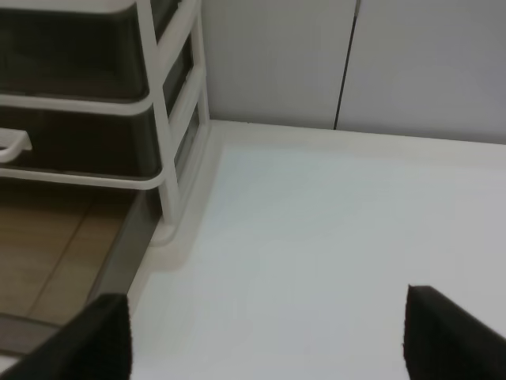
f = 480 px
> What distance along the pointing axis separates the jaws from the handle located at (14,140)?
around 31.5 cm
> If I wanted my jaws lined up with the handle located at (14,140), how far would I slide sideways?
left by 20.2 cm
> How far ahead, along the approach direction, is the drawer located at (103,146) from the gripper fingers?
around 31.4 cm
